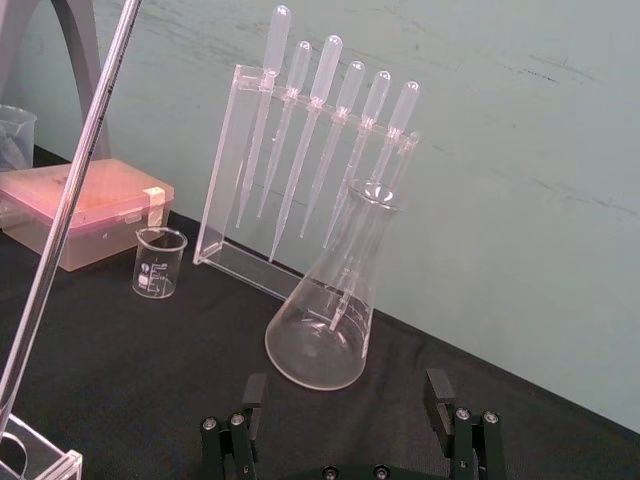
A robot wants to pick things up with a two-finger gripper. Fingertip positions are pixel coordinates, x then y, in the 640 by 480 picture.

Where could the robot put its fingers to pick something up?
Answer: [[118, 262], [194, 271]]

